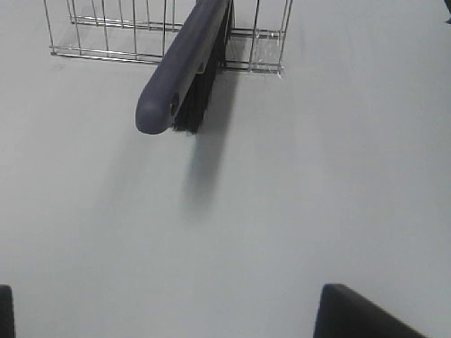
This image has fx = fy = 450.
whats the distance gripper tips -> the purple black-bristled brush
Answer none if you can't see it. -> 28.4 cm
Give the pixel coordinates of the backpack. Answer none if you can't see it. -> none
